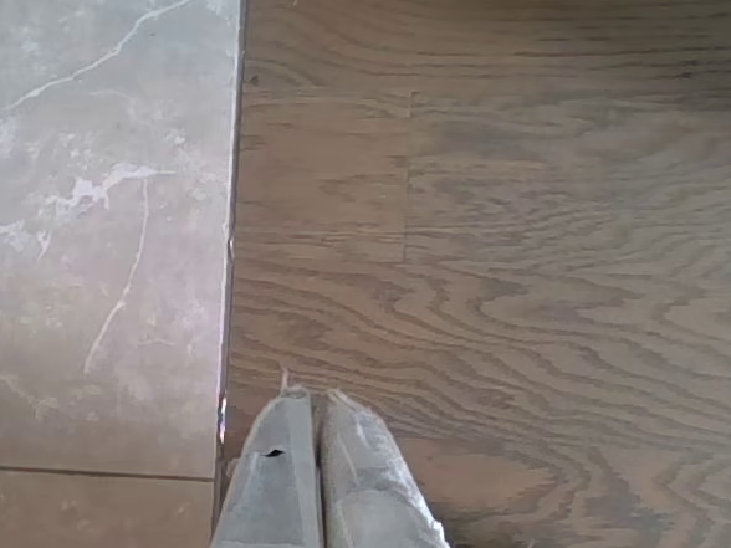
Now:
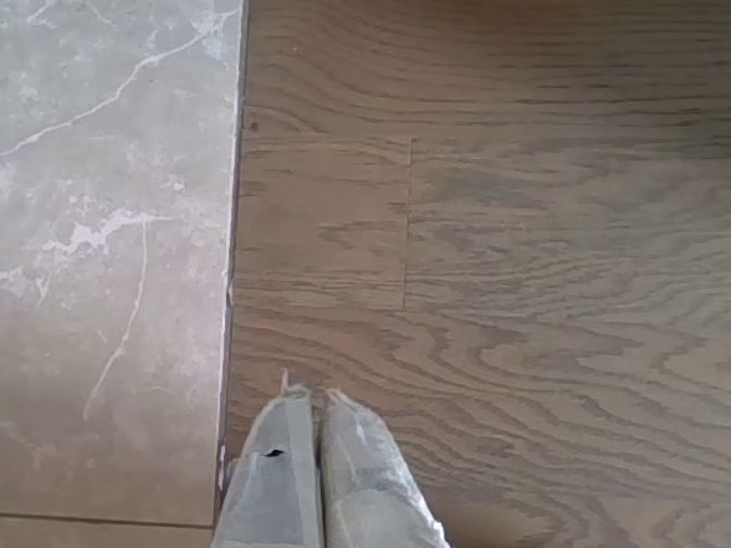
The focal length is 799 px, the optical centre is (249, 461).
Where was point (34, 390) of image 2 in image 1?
[35, 344]
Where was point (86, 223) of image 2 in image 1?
[87, 177]
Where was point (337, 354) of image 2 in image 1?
[338, 307]
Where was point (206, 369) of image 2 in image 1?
[208, 322]
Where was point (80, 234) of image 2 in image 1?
[81, 188]
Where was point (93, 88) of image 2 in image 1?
[94, 43]
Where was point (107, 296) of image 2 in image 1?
[108, 249]
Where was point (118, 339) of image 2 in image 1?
[120, 293]
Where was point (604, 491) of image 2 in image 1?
[605, 442]
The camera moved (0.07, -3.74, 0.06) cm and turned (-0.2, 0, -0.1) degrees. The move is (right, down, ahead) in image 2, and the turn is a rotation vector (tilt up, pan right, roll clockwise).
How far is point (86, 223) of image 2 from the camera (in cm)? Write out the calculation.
Match in image 1: (87, 177)
Lens distortion: small
With the camera's turn undone = (87, 177) rotated by (0.2, 0, 0.1) degrees = (87, 174)
Disparity in y = 174 - 223 = -49 px
Pixels from centre = 174 - 461 = -287 px
Depth = (focal length · move down - pixels from centre · move ahead) / disparity = (799 · (-3.74) - (-287) · 0.06) / (-49) = (-2988.26 - (-17.22)) / (-49) = -2971.04 / (-49) = 60.6 cm
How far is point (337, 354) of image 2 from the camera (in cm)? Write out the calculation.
Match in image 1: (338, 307)
Lens distortion: small
With the camera's turn undone = (338, 307) rotated by (0.2, 0, 0.1) degrees = (338, 304)
Disparity in y = 304 - 354 = -50 px
Pixels from centre = 304 - 461 = -157 px
Depth = (focal length · move down - pixels from centre · move ahead) / disparity = (799 · (-3.74) - (-157) · 0.06) / (-50) = (-2988.26 - (-9.42)) / (-50) = -2978.84 / (-50) = 59.6 cm
